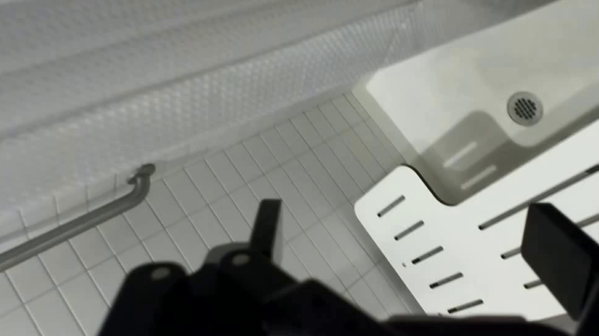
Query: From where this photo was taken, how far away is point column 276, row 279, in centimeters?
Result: around 10.6 cm
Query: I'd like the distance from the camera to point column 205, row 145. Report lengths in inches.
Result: around 59.1 in
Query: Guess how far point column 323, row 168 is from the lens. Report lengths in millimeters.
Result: around 1796 mm
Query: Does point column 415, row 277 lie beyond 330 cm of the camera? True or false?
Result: false
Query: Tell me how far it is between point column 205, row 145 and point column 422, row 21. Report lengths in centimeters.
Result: around 104.9 cm
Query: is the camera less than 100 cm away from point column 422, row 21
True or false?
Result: true
